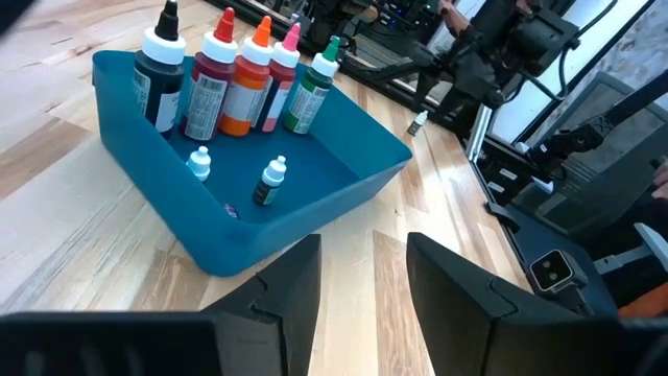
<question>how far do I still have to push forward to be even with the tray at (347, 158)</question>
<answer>Approx. 32.4 centimetres.</answer>
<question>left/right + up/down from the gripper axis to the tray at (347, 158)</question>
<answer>Right: 0.2 centimetres, down: 5.2 centimetres.</answer>
